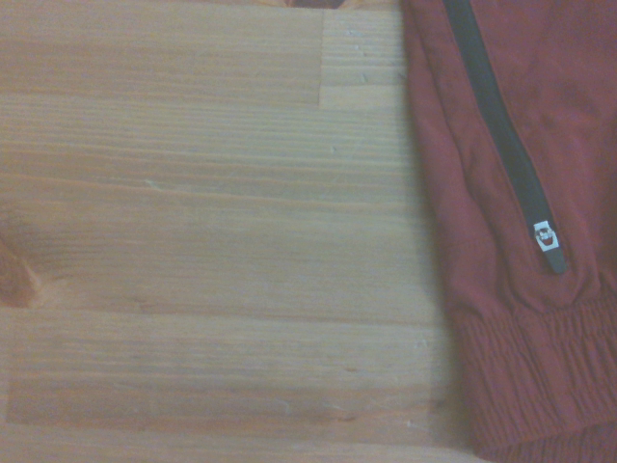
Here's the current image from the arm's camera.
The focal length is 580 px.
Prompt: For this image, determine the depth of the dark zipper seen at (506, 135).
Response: Estimated at 23.5 cm.

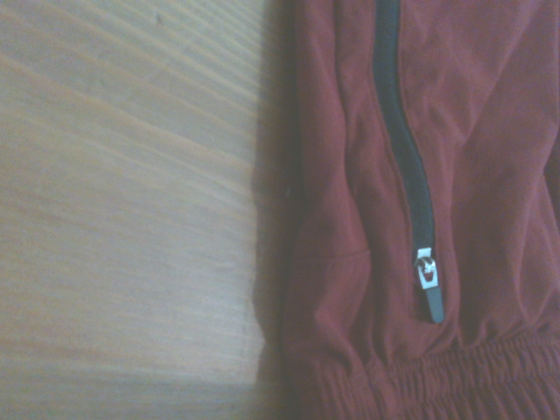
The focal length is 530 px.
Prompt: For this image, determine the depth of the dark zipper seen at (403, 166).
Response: Estimated at 14.9 cm.

